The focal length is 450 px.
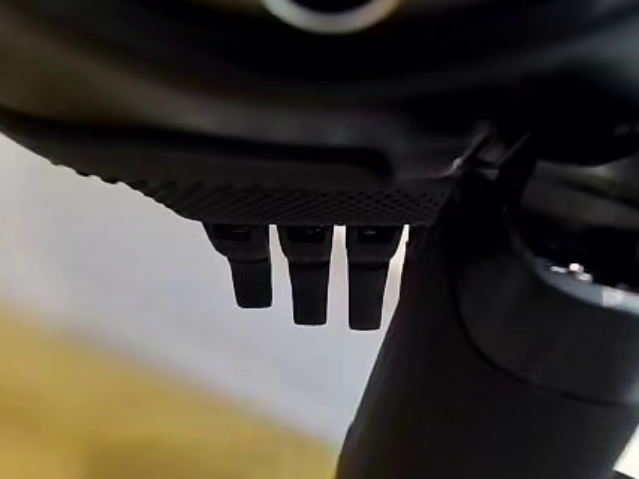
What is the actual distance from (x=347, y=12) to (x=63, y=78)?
3.2 cm

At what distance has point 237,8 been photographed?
48 millimetres

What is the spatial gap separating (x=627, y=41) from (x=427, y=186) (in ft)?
0.090

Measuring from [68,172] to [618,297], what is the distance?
337 millimetres

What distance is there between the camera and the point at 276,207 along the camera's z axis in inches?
3.08

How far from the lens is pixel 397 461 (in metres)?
0.069

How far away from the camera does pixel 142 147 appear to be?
0.061 m

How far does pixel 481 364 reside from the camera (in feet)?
0.193

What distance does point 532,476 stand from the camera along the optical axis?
6.1cm

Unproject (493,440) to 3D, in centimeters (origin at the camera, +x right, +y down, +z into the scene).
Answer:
(2.5, 2.9, 6.1)

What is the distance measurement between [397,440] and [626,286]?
4.0 cm

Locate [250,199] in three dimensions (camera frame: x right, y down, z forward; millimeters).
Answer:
(-11, -6, 76)

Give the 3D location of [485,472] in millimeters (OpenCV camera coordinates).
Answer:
(25, 35, 63)

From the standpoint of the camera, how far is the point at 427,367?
0.209 ft

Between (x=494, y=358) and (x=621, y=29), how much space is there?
1.53 inches

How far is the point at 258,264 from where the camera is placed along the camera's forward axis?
0.546 ft

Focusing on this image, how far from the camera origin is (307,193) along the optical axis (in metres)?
0.072

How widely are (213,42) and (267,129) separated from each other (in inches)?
0.42
